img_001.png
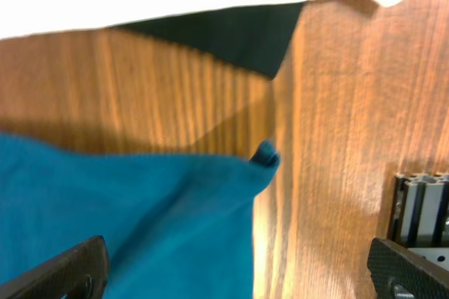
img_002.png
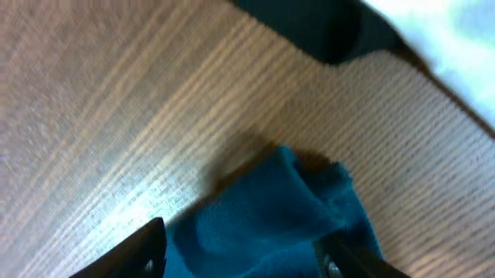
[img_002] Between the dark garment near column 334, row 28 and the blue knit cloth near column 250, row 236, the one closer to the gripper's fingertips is the blue knit cloth.
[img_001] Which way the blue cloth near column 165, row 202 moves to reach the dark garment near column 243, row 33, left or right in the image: right.
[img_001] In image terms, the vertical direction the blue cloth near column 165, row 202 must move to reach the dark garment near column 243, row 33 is up.
